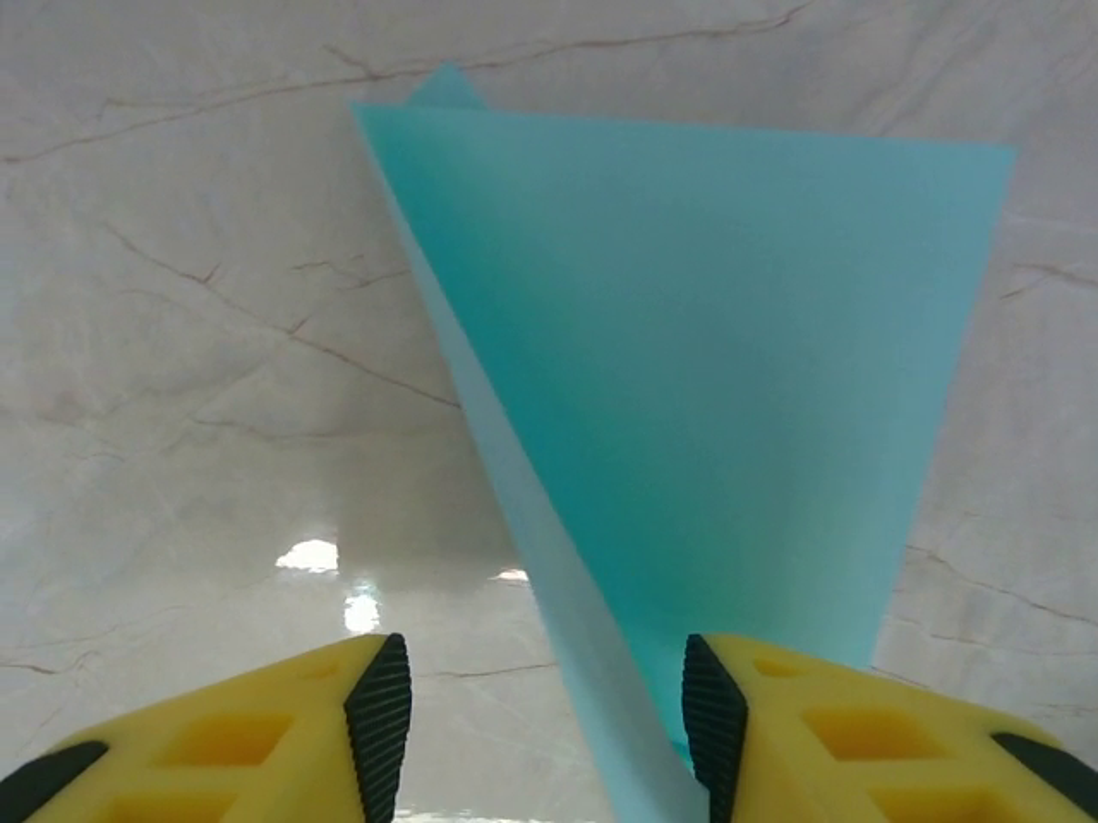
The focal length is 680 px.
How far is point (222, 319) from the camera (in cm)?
10.4
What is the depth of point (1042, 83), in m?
0.100
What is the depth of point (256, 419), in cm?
10.8
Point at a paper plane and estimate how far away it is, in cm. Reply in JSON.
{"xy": [721, 378], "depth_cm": 11.0}
